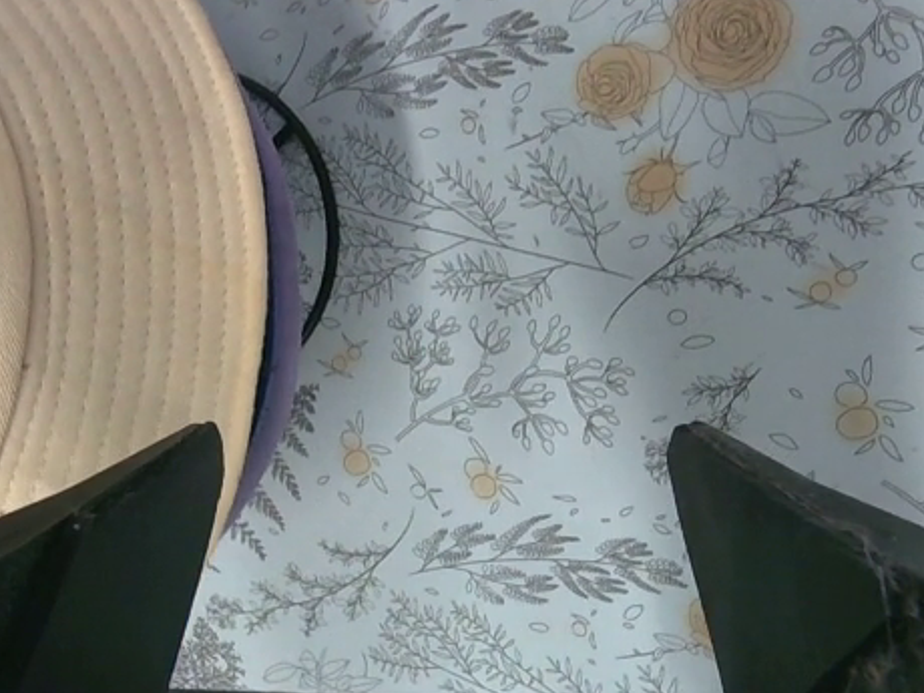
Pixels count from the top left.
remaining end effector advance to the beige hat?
Along where the gripper points, the separation between its tips and the beige hat is 2.4 inches.
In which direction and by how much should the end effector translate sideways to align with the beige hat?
The lateral move that lines the hand up with the beige hat is 4.1 inches to the left.
